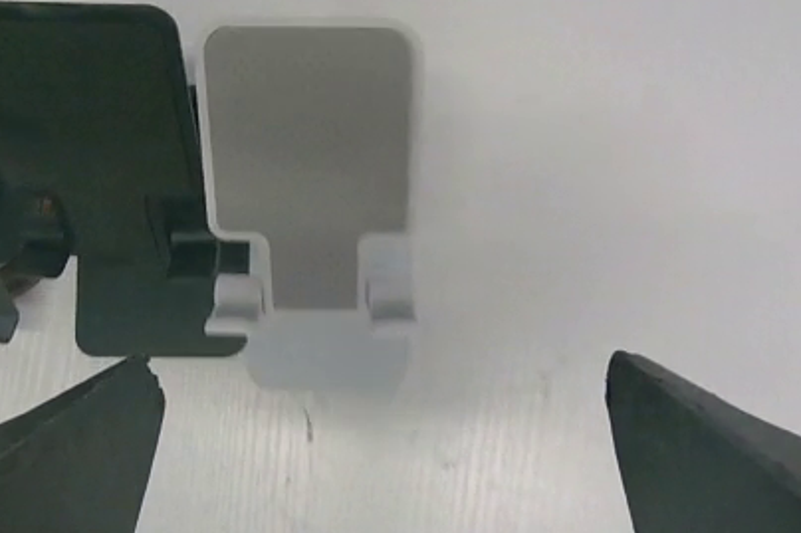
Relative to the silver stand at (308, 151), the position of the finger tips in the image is lower.
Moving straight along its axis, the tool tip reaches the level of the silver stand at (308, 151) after 0.093 meters.
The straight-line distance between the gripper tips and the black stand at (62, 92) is 0.141 meters.
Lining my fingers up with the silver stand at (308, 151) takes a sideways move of 0.023 meters left.
